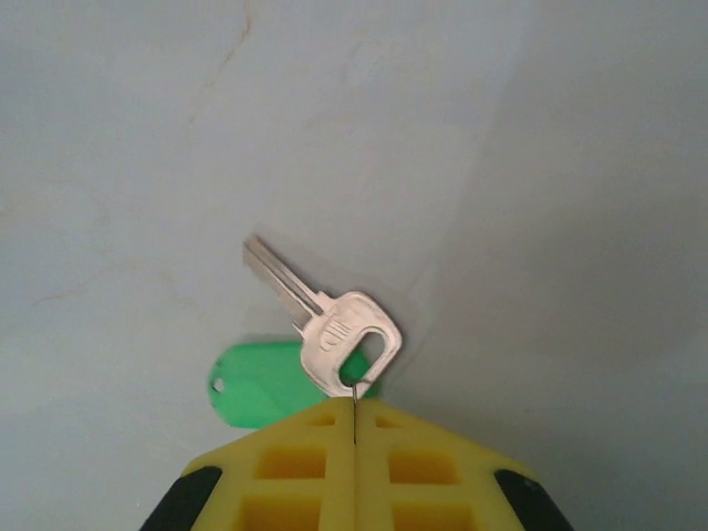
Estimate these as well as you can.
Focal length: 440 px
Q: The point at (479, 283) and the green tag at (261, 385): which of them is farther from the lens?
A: The green tag at (261, 385).
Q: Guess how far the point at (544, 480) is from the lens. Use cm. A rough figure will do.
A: 9 cm.
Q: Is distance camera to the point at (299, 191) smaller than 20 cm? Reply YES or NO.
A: YES.
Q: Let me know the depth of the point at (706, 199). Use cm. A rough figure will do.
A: 8 cm.
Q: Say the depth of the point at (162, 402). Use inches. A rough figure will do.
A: 6 in.
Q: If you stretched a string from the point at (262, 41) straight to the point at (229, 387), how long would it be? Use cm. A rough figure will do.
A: 10 cm.
